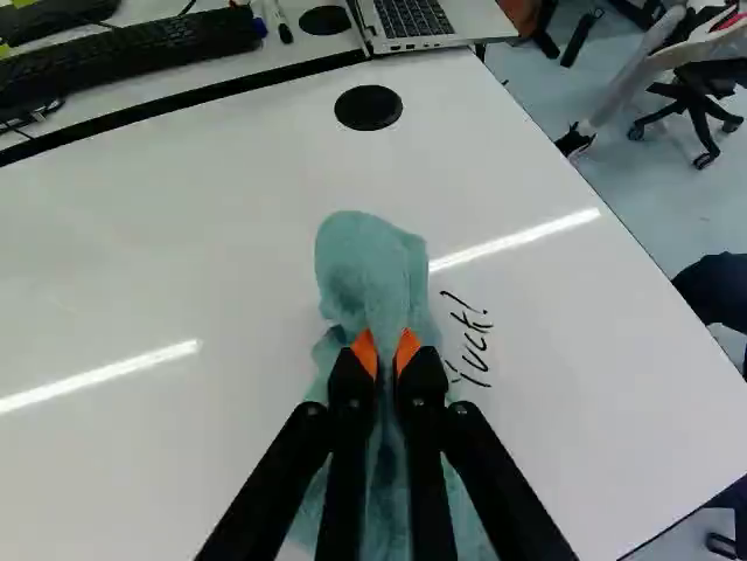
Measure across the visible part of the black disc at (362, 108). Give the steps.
Physical size: about 9.1 cm
Endpoints: (334, 108), (403, 108)
Apparent size = 403 - 334 = 69 px
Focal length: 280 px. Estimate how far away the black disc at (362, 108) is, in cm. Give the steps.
Distance = focal length * physical size / apparent size = 280 * 9.1 / 69 = 36.9 cm
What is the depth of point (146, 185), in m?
0.319
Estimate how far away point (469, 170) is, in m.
0.323
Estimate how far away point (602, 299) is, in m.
0.260
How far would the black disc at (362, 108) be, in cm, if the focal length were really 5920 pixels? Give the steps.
Distance = focal length * physical size / apparent size = 5920 * 9.1 / 69 = 780.8 cm
